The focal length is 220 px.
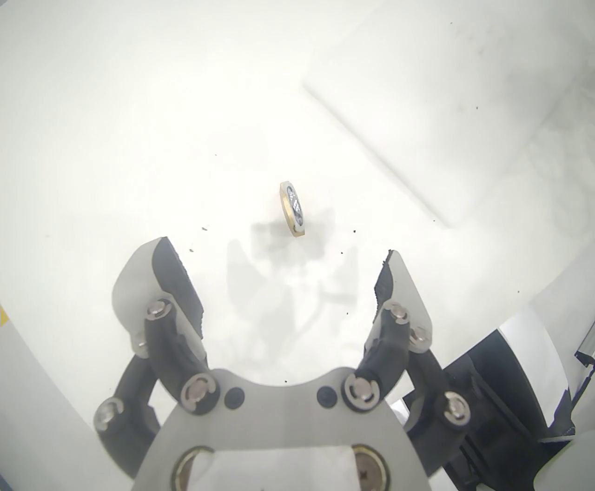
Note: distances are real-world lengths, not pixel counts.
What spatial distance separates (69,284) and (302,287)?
0.231 m

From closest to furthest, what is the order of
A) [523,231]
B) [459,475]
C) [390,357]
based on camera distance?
[390,357] → [523,231] → [459,475]

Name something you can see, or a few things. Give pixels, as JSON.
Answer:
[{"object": "padlock", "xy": [291, 209]}]

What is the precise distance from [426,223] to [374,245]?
0.184ft

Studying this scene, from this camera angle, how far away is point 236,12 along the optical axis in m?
0.197

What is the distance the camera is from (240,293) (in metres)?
0.214

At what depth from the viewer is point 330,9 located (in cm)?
19.9

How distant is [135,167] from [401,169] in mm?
252

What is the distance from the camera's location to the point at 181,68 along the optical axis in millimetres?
199

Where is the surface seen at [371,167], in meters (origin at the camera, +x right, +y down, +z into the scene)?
(0.079, -0.074, 0.209)

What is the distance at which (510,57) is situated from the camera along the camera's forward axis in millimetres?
205

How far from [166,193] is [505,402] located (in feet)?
3.060

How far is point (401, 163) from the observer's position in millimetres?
209

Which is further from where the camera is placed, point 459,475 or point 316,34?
point 459,475

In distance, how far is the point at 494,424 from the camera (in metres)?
0.542

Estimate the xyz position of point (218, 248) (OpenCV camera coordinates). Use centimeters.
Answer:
(-6.7, 0.3, 21.0)

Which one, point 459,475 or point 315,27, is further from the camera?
point 459,475

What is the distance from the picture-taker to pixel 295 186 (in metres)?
0.209
